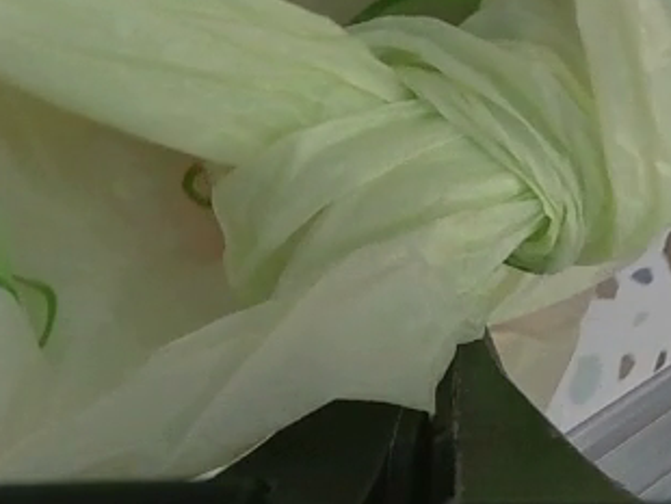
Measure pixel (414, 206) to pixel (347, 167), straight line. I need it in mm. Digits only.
13
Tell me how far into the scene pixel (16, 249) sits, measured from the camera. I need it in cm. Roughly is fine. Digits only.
19
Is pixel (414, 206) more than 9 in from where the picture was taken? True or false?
false
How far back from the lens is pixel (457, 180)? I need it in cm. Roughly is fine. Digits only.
13
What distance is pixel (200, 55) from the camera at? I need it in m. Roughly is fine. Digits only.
0.15
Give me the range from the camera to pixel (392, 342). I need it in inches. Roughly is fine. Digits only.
4
